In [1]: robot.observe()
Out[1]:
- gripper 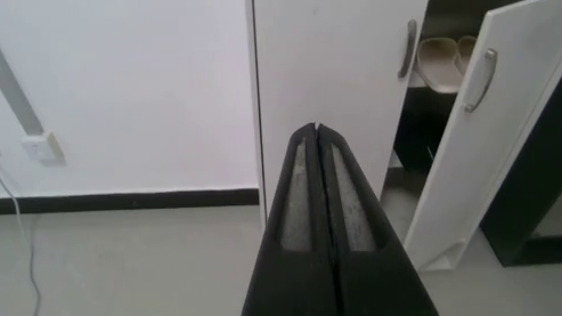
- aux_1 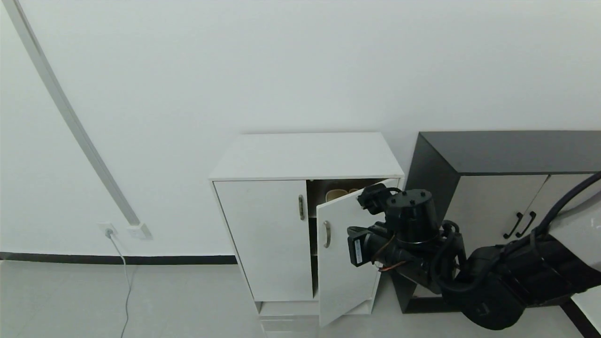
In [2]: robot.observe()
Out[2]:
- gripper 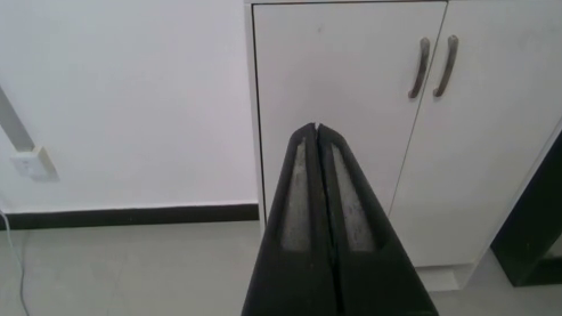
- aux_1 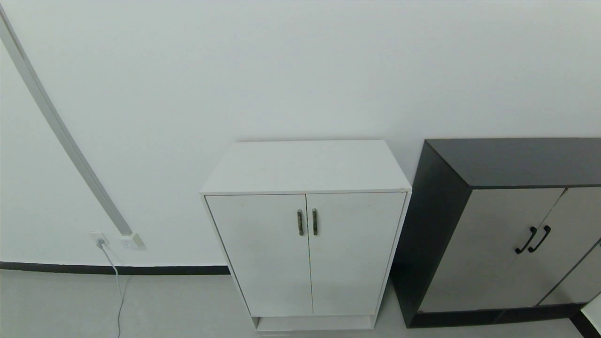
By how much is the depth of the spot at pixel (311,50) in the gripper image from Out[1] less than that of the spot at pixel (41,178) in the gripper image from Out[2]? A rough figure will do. 42 centimeters
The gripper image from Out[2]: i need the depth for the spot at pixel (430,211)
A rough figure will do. around 68 centimeters
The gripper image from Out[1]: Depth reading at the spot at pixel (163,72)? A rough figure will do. around 80 centimeters
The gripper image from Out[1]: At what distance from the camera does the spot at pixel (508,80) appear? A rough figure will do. around 50 centimeters
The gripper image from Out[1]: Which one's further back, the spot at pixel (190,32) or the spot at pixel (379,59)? the spot at pixel (190,32)
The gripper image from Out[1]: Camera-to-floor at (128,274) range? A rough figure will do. around 95 centimeters
